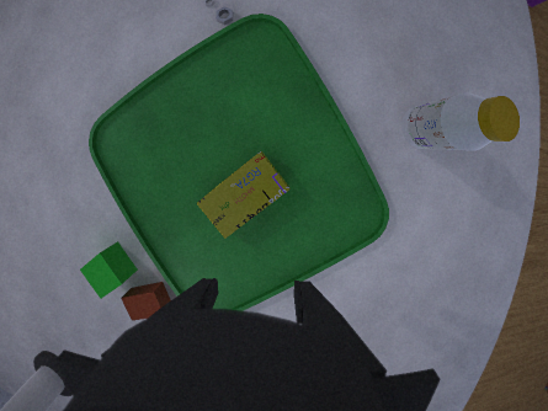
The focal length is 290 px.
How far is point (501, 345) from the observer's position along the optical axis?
1.392 meters

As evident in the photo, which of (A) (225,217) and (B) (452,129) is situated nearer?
(B) (452,129)

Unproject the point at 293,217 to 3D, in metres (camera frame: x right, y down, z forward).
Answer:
(0.019, 0.011, 0.282)

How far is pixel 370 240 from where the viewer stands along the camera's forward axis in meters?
0.277

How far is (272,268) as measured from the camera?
0.293m

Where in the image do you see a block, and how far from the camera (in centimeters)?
(145,300), 27.8 centimeters

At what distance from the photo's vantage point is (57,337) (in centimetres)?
32.8

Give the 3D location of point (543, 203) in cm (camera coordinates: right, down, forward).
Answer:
(160.5, -1.5, 120.6)

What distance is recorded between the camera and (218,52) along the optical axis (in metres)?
0.253

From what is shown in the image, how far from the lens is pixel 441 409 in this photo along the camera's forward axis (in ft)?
1.128

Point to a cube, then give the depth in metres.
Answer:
(108, 270), 0.259 metres

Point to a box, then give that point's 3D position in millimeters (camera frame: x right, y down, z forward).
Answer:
(243, 195), at (-27, -9, 255)

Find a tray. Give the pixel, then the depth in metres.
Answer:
(217, 133), 0.268 metres

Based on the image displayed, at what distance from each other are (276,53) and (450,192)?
0.761 feet

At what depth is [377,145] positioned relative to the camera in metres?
0.270

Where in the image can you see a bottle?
[461,122]

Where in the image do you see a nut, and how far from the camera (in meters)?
[224,11], 0.244 meters

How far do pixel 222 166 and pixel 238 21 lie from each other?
0.144 meters

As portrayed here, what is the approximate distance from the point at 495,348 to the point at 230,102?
7.184 feet

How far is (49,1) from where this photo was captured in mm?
236

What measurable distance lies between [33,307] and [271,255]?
381 mm
